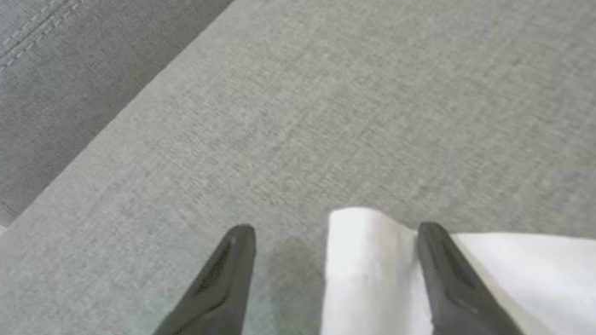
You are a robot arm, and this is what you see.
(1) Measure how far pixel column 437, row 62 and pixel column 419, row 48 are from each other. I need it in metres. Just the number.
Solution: 0.009
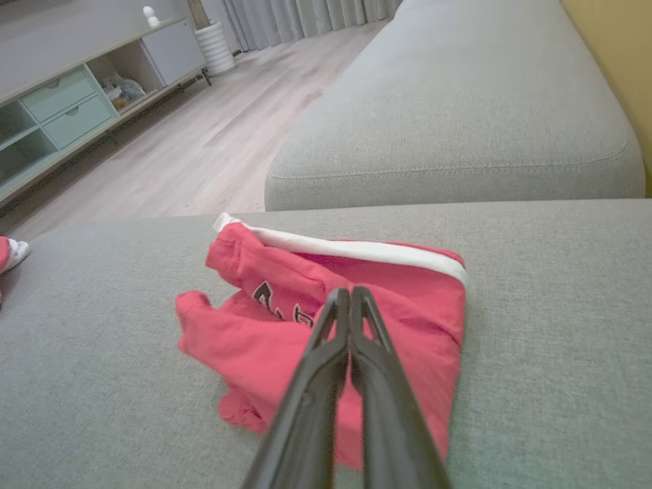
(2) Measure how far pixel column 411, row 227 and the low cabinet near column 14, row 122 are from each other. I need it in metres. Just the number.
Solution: 2.374
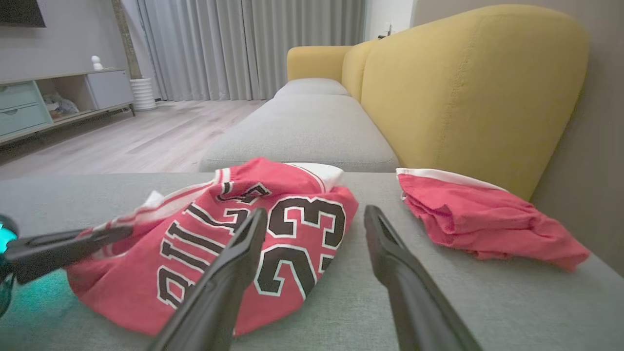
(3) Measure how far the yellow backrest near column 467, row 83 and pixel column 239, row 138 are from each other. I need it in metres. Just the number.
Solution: 0.581
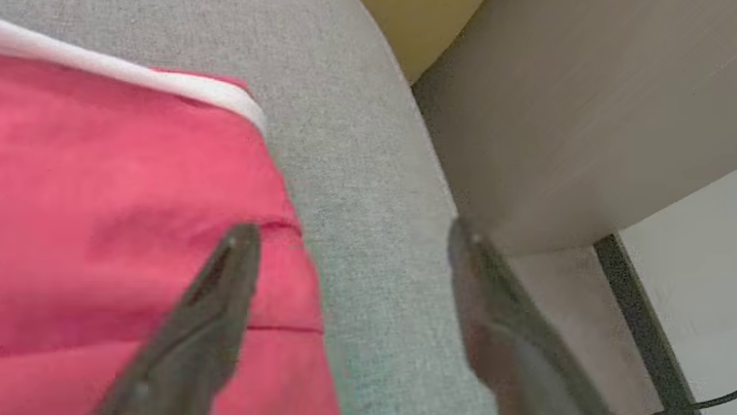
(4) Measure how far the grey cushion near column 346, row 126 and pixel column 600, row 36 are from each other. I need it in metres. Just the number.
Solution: 0.303
